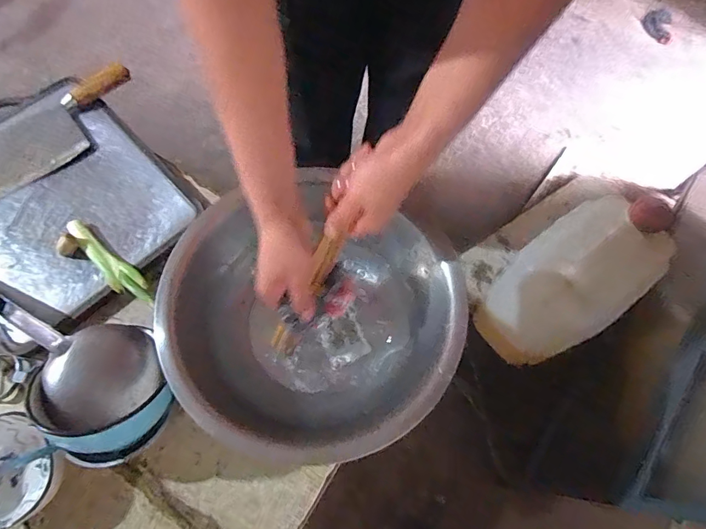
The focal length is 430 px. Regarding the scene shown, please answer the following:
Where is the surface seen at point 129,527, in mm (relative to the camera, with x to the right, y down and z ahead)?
(-242, 283, 446)

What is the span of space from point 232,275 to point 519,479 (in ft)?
2.450

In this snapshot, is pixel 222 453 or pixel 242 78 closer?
pixel 242 78

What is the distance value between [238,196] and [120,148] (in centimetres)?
27.3

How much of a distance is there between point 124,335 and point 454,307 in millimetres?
359

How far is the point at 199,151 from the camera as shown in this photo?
3.997 feet

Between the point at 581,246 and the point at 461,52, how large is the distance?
53.1 cm

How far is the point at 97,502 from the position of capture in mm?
453

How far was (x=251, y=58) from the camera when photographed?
1.188 feet

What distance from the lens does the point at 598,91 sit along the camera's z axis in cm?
157.4

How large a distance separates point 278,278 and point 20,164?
18.51 inches

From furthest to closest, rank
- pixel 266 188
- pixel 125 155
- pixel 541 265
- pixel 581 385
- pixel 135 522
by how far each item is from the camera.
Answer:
pixel 581 385
pixel 541 265
pixel 125 155
pixel 135 522
pixel 266 188

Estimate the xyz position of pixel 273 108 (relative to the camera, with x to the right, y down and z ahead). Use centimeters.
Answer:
(-7.4, -14.4, 38.9)

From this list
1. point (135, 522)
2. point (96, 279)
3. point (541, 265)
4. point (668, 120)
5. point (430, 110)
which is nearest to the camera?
point (430, 110)

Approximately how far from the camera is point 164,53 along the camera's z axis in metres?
1.425

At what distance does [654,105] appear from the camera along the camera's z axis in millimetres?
1531

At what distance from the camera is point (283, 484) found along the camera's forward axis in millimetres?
471

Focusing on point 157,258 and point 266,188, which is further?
point 157,258

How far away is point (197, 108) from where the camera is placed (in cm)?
130.4

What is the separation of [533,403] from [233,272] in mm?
774

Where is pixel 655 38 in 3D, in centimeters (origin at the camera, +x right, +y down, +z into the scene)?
(100.3, -75.6, 149.9)

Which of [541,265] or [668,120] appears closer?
[541,265]

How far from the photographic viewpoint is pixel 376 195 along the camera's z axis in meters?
0.385
